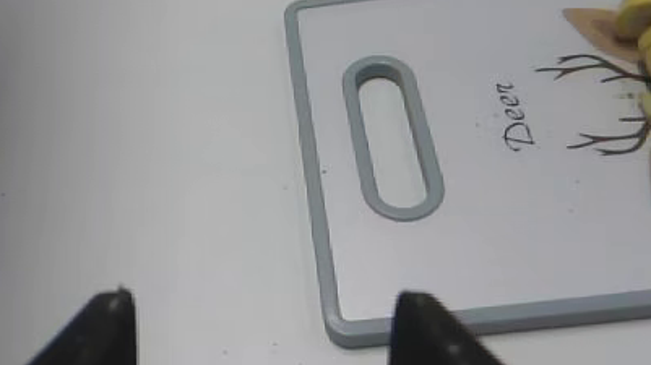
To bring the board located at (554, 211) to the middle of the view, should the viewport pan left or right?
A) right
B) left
A
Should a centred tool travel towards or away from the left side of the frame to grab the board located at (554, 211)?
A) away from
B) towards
A
